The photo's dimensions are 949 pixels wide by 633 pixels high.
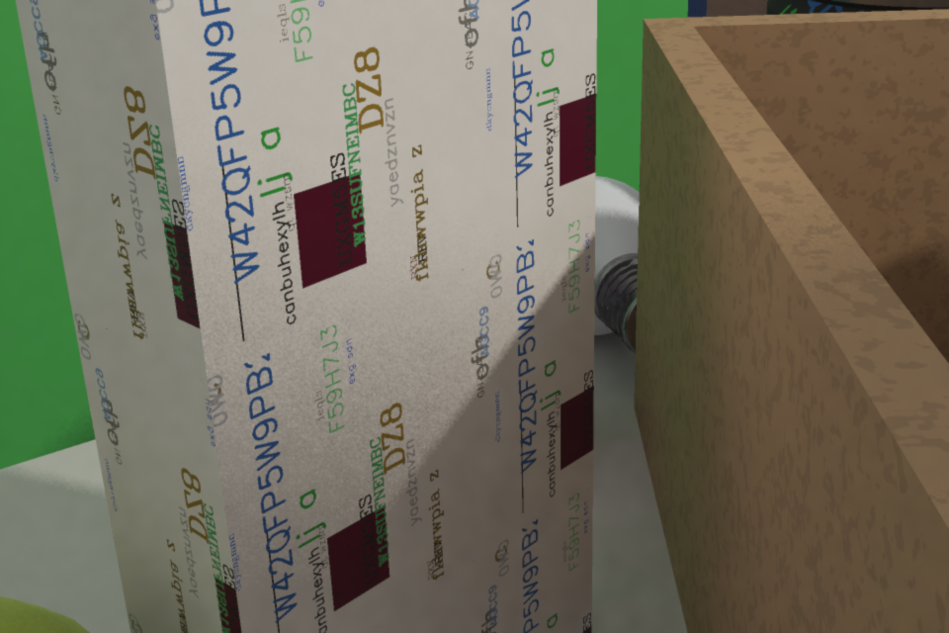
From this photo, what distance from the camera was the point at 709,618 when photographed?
0.26 m

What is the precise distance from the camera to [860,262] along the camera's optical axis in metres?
0.18

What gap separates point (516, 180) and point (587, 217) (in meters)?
0.02

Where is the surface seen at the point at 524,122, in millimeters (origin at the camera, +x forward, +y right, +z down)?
(223, 9, -35)

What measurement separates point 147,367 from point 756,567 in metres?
0.11

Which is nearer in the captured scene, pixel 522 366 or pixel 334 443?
pixel 334 443

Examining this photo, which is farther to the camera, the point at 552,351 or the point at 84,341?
the point at 552,351

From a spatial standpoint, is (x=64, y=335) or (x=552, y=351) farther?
(x=64, y=335)

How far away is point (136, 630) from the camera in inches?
9.31

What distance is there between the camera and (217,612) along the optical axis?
8.25 inches

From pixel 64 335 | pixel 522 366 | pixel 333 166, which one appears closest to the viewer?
pixel 333 166

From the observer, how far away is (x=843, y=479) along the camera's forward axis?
0.16 meters

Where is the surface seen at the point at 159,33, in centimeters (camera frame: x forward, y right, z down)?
(16.5, -4.1, -3.7)

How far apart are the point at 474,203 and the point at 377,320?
0.03m

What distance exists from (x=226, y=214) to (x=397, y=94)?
0.04m

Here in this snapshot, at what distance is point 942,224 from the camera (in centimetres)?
35.3

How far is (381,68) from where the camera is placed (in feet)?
0.64

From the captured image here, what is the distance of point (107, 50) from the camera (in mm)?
176

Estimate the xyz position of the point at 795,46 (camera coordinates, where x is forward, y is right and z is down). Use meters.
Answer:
(0.332, 0.085, -0.071)

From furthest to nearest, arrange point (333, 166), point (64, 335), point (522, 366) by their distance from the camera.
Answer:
point (64, 335)
point (522, 366)
point (333, 166)

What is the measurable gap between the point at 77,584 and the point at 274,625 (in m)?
0.13

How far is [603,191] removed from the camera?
1.361 feet

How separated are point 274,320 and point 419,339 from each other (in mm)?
33
